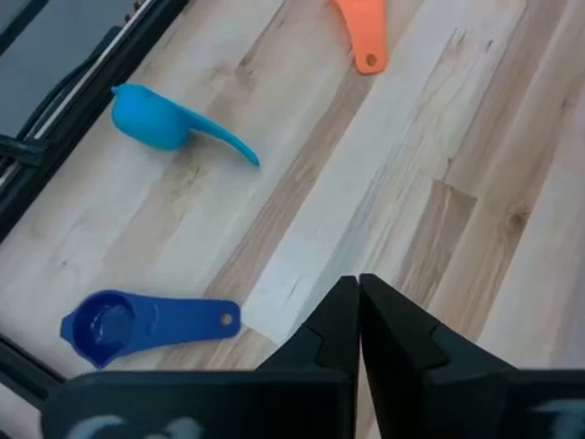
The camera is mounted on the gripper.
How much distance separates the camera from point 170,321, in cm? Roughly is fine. approximately 31 centimeters
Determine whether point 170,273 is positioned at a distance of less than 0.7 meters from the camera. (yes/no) yes
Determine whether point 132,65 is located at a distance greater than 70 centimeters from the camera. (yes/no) no
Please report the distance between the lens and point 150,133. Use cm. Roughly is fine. approximately 34 centimeters
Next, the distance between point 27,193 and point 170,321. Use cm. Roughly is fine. approximately 19 centimeters
